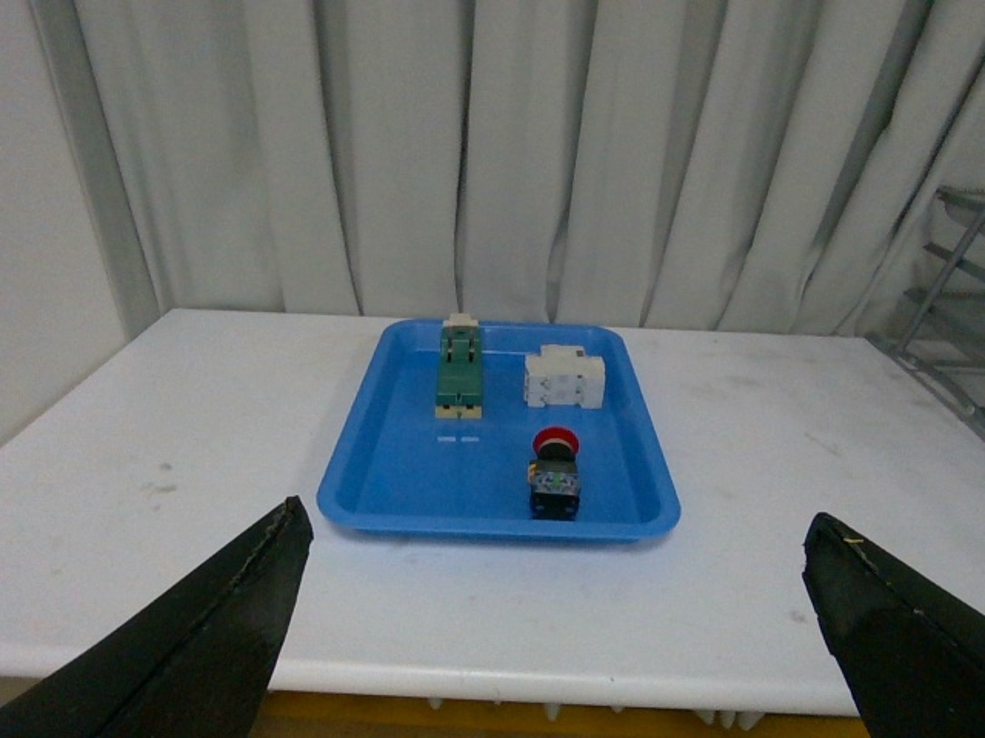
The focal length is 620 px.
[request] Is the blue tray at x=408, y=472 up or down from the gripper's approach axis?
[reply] down
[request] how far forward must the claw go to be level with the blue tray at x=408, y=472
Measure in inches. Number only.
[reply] 13.0
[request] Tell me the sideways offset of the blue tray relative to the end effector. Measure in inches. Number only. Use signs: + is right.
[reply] -3.1
